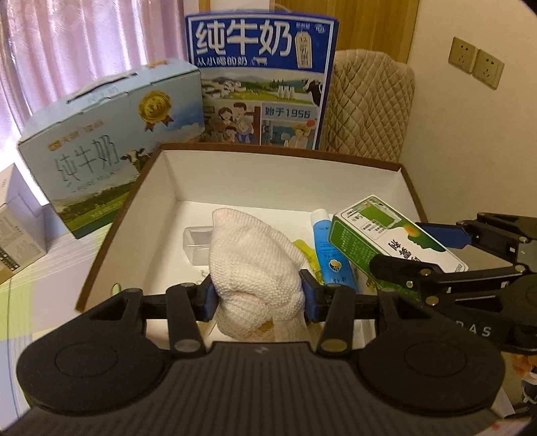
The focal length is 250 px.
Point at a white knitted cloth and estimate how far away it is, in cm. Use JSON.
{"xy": [255, 265], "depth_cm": 12.5}
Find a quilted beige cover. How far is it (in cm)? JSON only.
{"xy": [369, 100], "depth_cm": 54.9}
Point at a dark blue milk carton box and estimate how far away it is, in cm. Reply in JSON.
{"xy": [265, 77], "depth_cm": 34.9}
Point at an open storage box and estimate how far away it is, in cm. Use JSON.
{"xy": [286, 173], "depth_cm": 34.0}
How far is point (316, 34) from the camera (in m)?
0.287
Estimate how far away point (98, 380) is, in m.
0.039
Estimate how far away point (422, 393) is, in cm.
3.6
